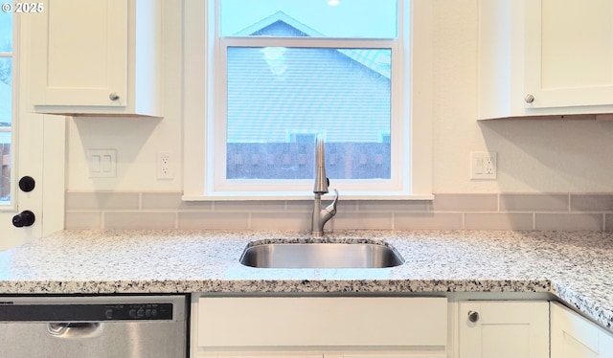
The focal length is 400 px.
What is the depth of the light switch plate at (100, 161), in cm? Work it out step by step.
Edges: (88, 161), (116, 161)
Actual span ≈ 11.3 cm
Span in pixels = 116 - 88 = 28 px
Distance = focal length * actual span / span in pixels = 400 * 11.3 / 28 = 161.4 cm
